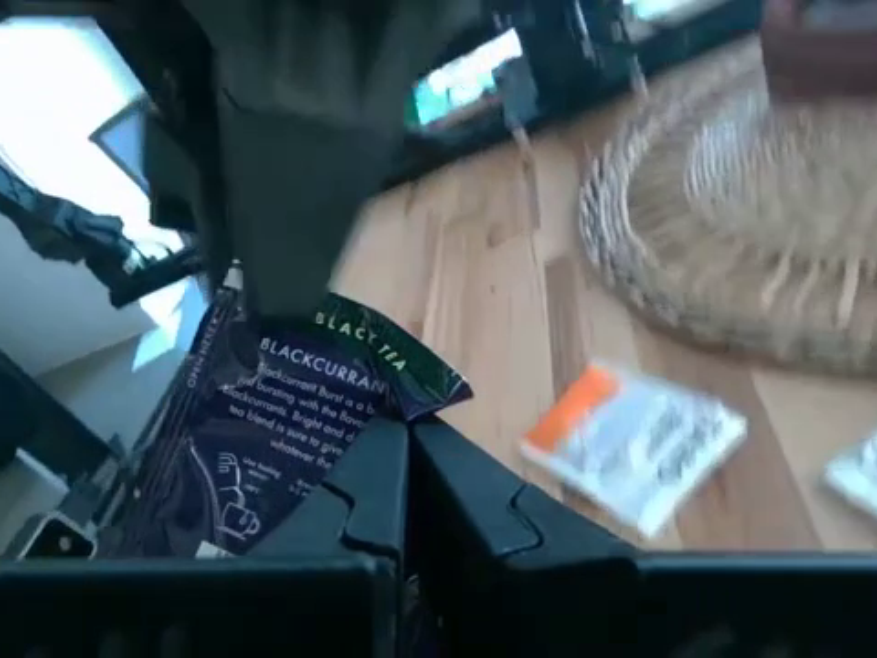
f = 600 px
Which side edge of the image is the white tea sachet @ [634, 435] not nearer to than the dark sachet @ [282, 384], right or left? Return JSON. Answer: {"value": "left"}
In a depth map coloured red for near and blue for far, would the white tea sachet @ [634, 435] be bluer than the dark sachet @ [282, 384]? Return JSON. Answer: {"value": "yes"}
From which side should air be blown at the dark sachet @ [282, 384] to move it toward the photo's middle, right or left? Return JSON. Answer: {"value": "left"}
